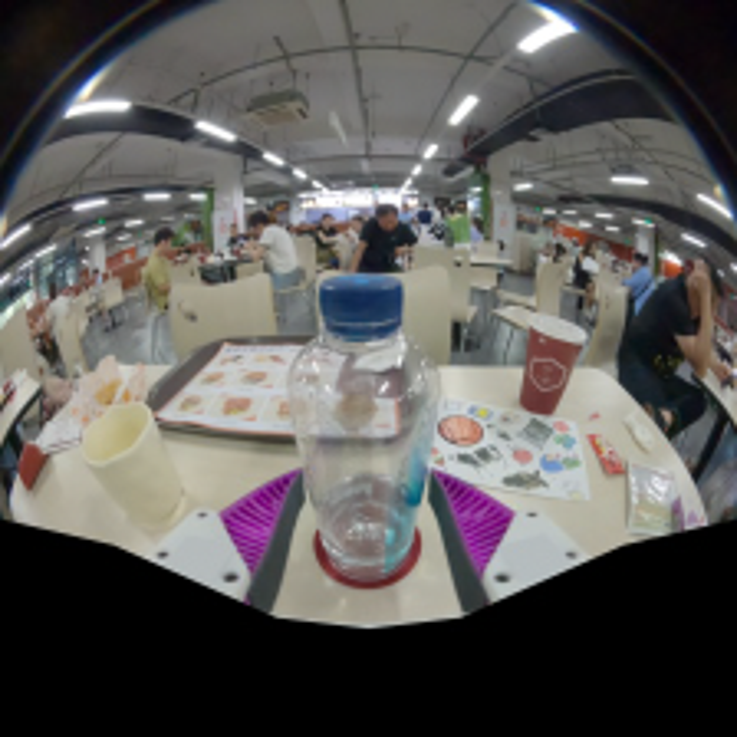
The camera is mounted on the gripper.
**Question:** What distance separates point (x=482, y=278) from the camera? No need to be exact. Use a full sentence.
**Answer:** In camera coordinates, point (x=482, y=278) has a depth of 2.6 metres.

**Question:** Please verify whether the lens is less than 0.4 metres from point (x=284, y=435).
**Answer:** yes

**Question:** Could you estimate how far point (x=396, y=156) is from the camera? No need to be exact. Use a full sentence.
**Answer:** The camera sees point (x=396, y=156) at a depth of 6.1 metres.

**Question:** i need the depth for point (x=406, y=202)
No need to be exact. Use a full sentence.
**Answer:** From the lens, point (x=406, y=202) is about 6.8 metres away.

